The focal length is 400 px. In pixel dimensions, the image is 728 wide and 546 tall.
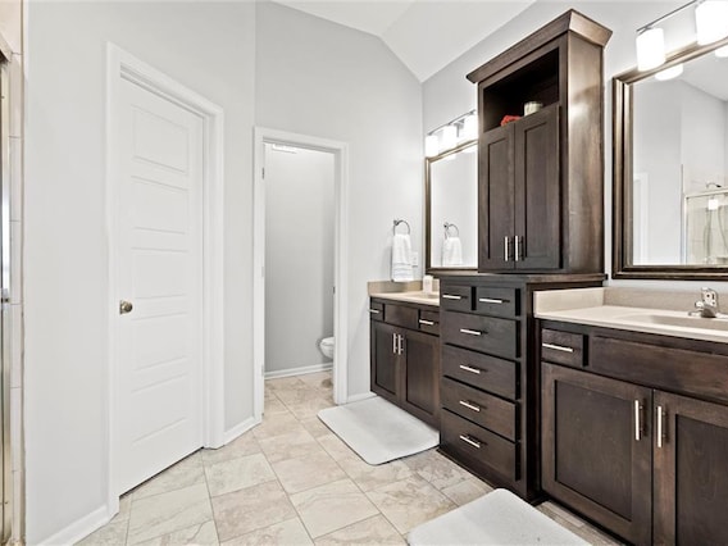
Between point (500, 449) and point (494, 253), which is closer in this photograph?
point (500, 449)

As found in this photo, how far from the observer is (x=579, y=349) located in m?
1.65

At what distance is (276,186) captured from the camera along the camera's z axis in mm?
3981

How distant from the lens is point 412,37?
3.20 metres

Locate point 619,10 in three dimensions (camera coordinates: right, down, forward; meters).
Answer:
(1.34, -1.37, 2.07)

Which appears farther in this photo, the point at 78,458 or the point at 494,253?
the point at 494,253

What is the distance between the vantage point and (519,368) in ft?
6.05

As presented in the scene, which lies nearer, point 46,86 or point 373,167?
point 46,86

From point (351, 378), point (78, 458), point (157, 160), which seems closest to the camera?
point (78, 458)

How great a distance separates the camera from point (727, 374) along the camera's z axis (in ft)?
4.04

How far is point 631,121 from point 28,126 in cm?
270

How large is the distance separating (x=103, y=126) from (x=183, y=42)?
77 cm

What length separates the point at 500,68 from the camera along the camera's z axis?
2.34 metres

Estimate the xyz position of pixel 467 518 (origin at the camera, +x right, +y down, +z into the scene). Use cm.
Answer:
(44, 106, 170)

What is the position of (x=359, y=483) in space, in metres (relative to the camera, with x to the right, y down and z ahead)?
(-0.02, 1.07, 2.01)

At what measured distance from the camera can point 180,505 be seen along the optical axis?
184cm

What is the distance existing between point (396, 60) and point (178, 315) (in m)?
2.73

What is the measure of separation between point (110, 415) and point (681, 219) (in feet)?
9.12

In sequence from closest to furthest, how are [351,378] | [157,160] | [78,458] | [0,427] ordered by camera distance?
[0,427] < [78,458] < [157,160] < [351,378]

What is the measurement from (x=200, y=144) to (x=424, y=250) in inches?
78.1

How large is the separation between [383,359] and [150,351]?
168 cm

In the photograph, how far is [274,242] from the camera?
4.00 m

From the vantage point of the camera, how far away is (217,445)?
2.39m
